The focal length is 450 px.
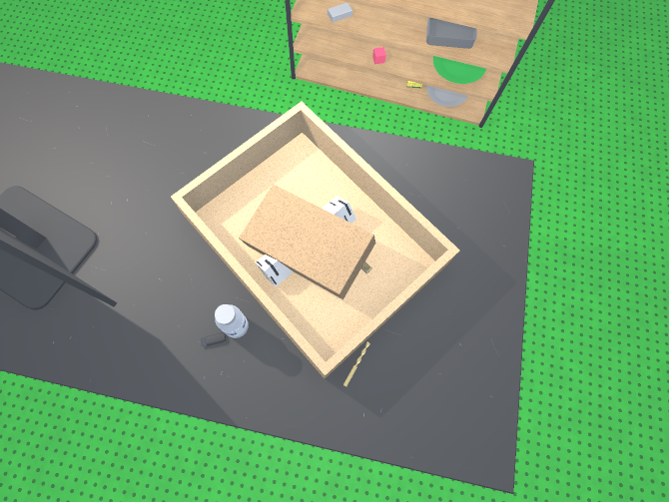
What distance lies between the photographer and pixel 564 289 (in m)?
1.694

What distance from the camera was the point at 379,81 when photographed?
1.974 metres

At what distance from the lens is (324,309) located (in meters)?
0.781

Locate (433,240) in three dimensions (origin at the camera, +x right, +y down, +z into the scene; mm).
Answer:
(167, -19, 766)

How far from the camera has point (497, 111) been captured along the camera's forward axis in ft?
6.420

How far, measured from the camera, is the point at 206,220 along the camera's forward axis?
83.1cm

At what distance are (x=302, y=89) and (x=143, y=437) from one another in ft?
4.933

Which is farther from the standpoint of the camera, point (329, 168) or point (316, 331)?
point (329, 168)

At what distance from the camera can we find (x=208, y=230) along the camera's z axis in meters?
0.747

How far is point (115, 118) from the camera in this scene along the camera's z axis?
90.4 cm

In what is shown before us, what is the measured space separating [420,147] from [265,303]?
449 mm

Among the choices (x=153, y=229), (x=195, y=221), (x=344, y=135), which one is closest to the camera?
(x=195, y=221)

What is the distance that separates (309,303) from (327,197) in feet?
0.688

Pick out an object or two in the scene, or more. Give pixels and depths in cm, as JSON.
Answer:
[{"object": "bottle", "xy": [231, 320], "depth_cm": 67.3}, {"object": "box", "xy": [309, 241], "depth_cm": 74.3}]

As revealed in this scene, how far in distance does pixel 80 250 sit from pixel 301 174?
42.8 centimetres

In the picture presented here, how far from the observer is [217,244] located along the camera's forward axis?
2.425 feet

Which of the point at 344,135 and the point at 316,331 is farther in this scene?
the point at 344,135

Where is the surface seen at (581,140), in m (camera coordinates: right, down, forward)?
(1.035, -0.466, 1.919)
